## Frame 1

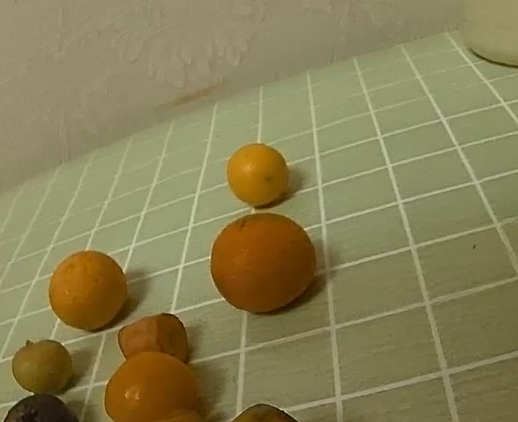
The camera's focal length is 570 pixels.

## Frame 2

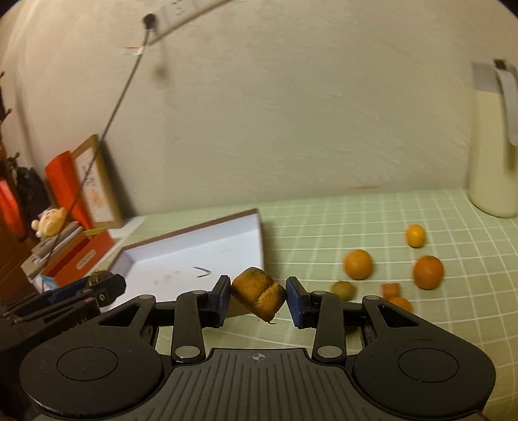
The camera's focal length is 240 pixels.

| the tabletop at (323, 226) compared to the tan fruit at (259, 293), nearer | The tan fruit |
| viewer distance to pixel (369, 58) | 34.0 cm |
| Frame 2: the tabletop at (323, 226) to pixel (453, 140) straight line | 33.7 cm |
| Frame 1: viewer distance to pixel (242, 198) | 30.2 cm |
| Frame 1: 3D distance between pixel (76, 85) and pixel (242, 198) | 26.1 cm |
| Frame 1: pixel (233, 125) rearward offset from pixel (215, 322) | 16.3 cm |
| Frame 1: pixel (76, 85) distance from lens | 48.5 cm |
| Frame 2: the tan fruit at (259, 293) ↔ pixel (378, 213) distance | 35.7 cm |
